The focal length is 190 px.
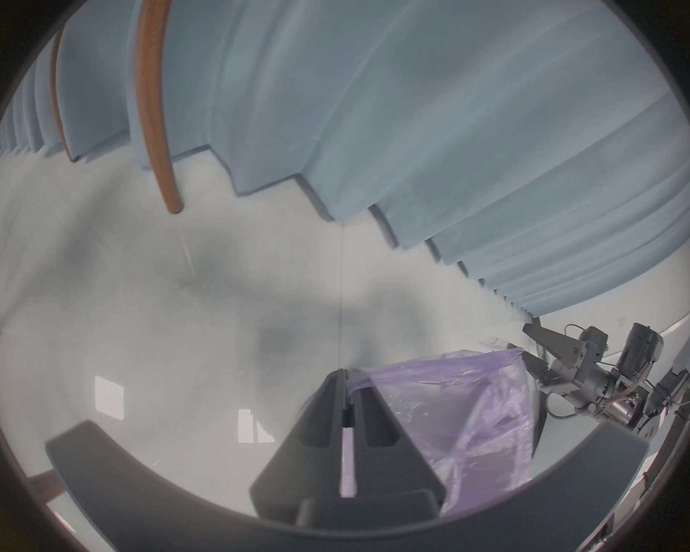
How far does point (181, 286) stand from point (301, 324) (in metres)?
0.19

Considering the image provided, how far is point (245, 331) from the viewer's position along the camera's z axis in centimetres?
24.5

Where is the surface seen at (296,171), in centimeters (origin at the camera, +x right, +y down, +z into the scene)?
(-9.7, -20.8, 34.2)

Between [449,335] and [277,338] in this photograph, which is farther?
[449,335]

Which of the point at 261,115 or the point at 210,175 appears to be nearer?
the point at 261,115

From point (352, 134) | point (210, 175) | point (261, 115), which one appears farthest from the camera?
point (210, 175)

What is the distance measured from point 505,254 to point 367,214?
0.50m

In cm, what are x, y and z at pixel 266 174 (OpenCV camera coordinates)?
(-13.3, -17.3, 28.4)

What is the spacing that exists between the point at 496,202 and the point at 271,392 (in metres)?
0.62

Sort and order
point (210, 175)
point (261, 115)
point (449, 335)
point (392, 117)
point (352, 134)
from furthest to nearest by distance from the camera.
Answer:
point (449, 335) > point (210, 175) > point (352, 134) > point (392, 117) > point (261, 115)

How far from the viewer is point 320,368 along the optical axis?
28.3 cm

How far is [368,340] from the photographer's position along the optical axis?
0.35 meters

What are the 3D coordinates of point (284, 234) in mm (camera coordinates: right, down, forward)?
(-109, -76, 331)

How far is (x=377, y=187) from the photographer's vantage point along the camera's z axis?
0.29 m

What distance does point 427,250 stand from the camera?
1.914 ft

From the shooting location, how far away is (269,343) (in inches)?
10.13

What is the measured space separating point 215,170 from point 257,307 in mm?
283

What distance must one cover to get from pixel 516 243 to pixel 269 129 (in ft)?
2.36

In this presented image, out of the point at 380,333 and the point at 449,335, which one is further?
the point at 449,335

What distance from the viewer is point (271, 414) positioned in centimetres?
22.1

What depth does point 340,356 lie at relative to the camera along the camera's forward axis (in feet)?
1.01

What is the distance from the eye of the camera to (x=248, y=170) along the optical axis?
0.24 m

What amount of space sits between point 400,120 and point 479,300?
78.5cm
